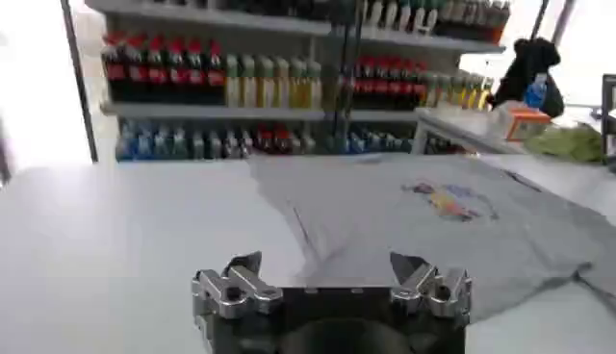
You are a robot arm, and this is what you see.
**Which of the two, the spot at x=304, y=257 or the spot at x=585, y=195, is further from the camera? Answer in a sentence.**
The spot at x=585, y=195 is more distant.

**Looking at this photo, what's the depth of the spot at x=196, y=65 in centimeters? Tell me briefly.**
Somewhere near 123.3 centimeters.

**So how far away from us is the spot at x=554, y=321 in this picture in centimeters? Answer in a sentence.**
The depth is 33.2 centimeters.

